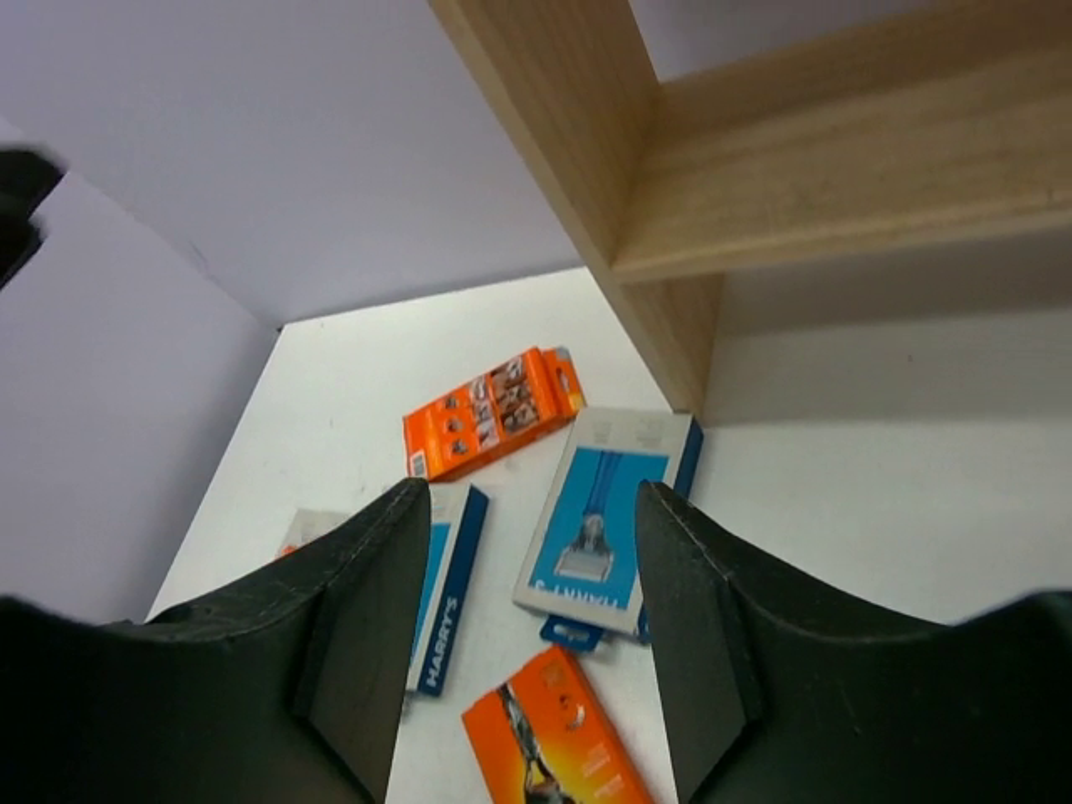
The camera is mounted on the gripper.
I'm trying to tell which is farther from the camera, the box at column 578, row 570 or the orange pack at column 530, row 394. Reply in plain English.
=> Of the box at column 578, row 570 and the orange pack at column 530, row 394, the one sitting further away is the orange pack.
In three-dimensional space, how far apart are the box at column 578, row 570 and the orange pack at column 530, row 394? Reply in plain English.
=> From the box at column 578, row 570 to the orange pack at column 530, row 394 it is 20.3 centimeters.
